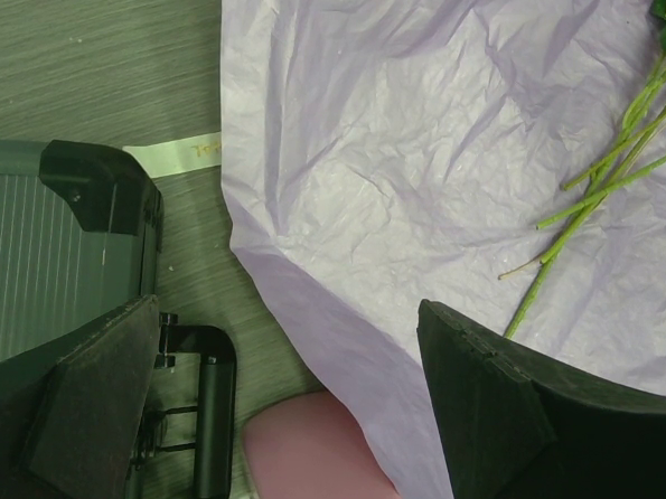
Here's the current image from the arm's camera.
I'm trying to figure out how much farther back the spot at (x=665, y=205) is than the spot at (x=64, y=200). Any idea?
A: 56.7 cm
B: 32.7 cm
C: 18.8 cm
C
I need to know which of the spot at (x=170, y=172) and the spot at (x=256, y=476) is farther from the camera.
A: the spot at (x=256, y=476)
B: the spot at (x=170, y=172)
B
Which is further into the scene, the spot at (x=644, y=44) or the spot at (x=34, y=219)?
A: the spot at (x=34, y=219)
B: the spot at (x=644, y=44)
B
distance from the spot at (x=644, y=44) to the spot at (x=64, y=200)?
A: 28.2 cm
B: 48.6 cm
B
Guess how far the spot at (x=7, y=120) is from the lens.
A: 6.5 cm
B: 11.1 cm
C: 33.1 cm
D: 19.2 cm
C
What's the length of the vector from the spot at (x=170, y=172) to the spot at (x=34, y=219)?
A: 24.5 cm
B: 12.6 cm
B
